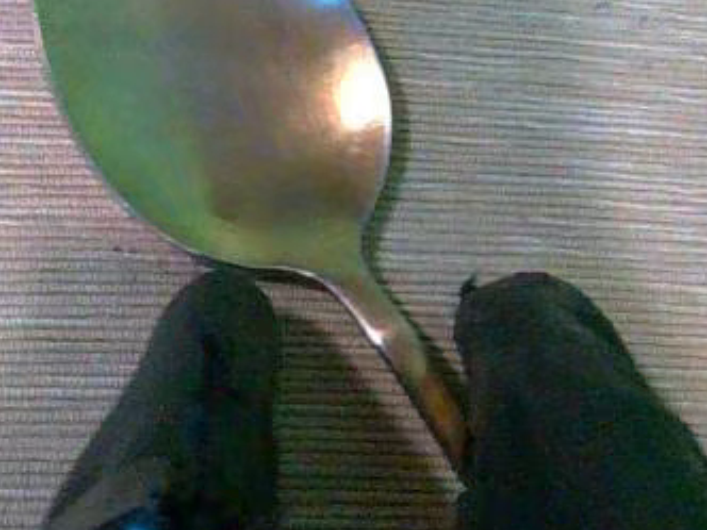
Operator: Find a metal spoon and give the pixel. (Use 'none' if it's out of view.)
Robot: (211, 58)
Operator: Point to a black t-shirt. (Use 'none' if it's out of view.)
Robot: none
